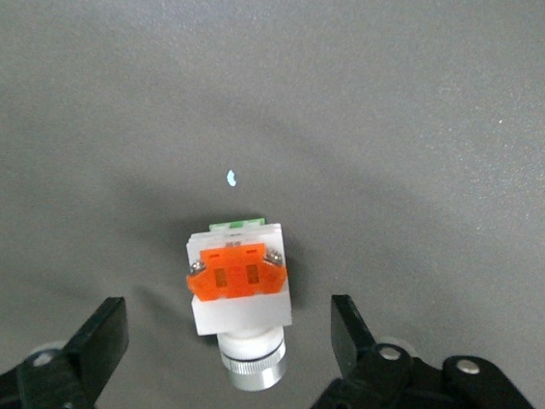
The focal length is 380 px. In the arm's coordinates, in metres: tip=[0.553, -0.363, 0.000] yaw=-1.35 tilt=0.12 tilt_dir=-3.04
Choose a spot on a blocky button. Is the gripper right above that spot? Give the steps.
Blocky button: pixel (236, 292)
Spot straight below the gripper: (230, 322)
Error right in the image: about 0.005 m
Error up in the image: about 0.028 m
Image right, in the arm's axes = (cos(yaw), sin(yaw)) = (cos(-1.35), sin(-1.35)) = (0.219, -0.976)
Image up, in the arm's axes = (-sin(yaw), cos(yaw)) = (0.976, 0.219)
Move = error right * image right + error up * image up = 0.005 * (0.219, -0.976) + 0.028 * (0.976, 0.219) = (0.028, 0.001) m
Target = tip + move = (0.553, -0.363) + (0.028, 0.001) = (0.581, -0.362) m
Length of the move = sqrt(0.028^2 + 0.001^2) = 0.028 m
Lined up (within 0.02 m)? 0.028 >= 0.02, so no
